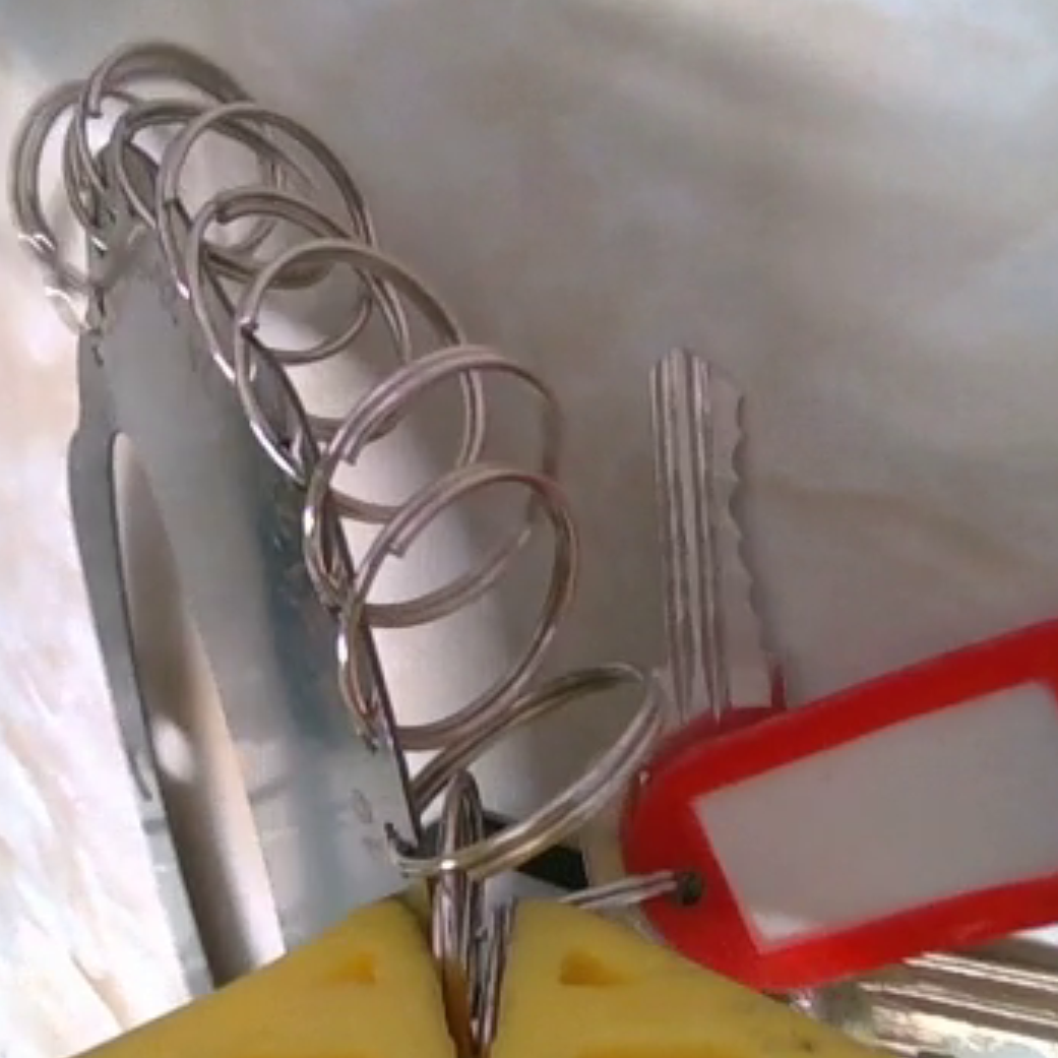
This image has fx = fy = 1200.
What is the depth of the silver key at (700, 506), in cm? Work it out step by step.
Actual size ~ 3.4 cm
Endpoints: (678, 351), (729, 707)
Size in the image = sqrt((729 - 678)**2 + (707 - 351)**2) = 360 px
Depth = focal length * actual size / size in the image = 1200 * 3.4 / 360 = 11.3 cm
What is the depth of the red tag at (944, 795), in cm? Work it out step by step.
Actual size ~ 2.3 cm
Endpoints: (913, 667), (981, 940)
Size in the image = sqrt((981 - 913)**2 + (940 - 667)**2) = 281 px
Depth = focal length * actual size / size in the image = 1200 * 2.3 / 281 = 9.8 cm
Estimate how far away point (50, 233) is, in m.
0.18
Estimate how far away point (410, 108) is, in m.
0.13
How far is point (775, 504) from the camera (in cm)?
10.7
